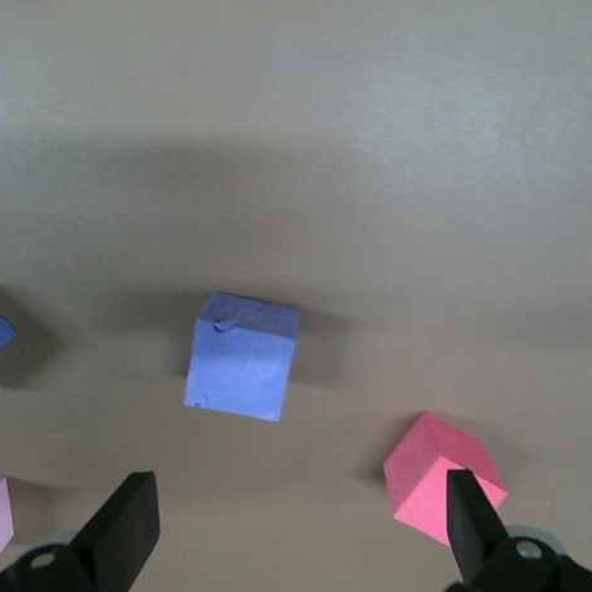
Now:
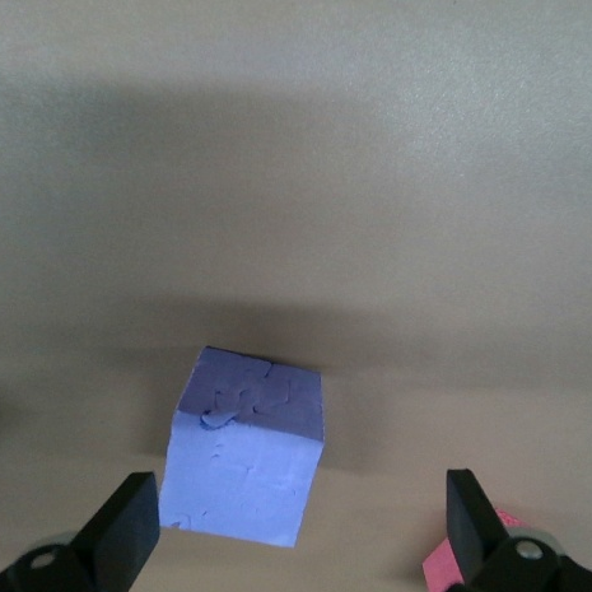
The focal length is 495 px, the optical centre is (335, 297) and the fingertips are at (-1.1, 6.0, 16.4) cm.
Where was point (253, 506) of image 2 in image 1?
[250, 389]
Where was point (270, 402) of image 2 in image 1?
[261, 320]
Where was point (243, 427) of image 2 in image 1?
[242, 330]
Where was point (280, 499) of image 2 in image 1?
[268, 384]
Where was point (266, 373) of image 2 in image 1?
[259, 307]
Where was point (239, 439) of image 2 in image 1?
[239, 338]
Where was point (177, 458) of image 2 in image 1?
[198, 353]
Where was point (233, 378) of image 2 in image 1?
[235, 307]
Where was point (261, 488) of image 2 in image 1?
[255, 375]
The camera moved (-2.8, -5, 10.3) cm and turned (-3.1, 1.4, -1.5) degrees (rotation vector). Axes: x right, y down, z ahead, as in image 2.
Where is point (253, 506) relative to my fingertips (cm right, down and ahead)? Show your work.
Match in image 1: (250, 389)
Lens distortion: small
With the camera's turn undone = (250, 389) rotated by (3.1, -1.4, 1.5) degrees = (236, 360)
Shift in y = 360 − 506 = -146 px
Pixels from centre = 360 − 297 = 63 px
Depth = (focal length × move down − pixels from centre × move ahead) ÷ shift = (495 × (-5) − 63 × 10.3) ÷ (-146) = (-2475 − 648.9) ÷ (-146) = -3123.9 ÷ (-146) = 21.4 cm
Right of the camera = (x − centre x) × depth ÷ focal length = (253 − 335) × 21.4 ÷ 495 = -3.5 cm
Down from the camera = (y − centre y) × depth ÷ focal length = (506 − 297) × 21.4 ÷ 495 = 9.0 cm
From the fingertips = (right, down, depth) − fingertips = (-3.5, 9.0, 21.4) − (-1.1, 6.0, 16.4) = (-2.4, 3.0, 5.0) cm
Between the fingers? no
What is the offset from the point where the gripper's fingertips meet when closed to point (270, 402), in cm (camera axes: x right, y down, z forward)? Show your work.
Match in image 1: (261, 320)
Lens distortion: small
With the camera's turn undone = (261, 320) rotated by (3.1, -1.4, 1.5) degrees = (248, 291)
Shift in y = 291 − 402 = -111 px
Pixels from centre = 291 − 297 = -6 px
Depth = (focal length × move down − pixels from centre × move ahead) ÷ shift = (495 × (-5) − (-6) × 10.3) ÷ (-111) = (-2475 − (-61.8)) ÷ (-111) = -2413.2 ÷ (-111) = 21.7 cm
Right of the camera = (x − centre x) × depth ÷ focal length = (270 − 335) × 21.7 ÷ 495 = -2.8 cm
Down from the camera = (y − centre y) × depth ÷ focal length = (402 − 297) × 21.7 ÷ 495 = 4.6 cm
From the fingertips = (right, down, depth) − fingertips = (-2.8, 4.6, 21.7) − (-1.1, 6.0, 16.4) = (-1.7, -1.4, 5.3) cm
Between the fingers? no
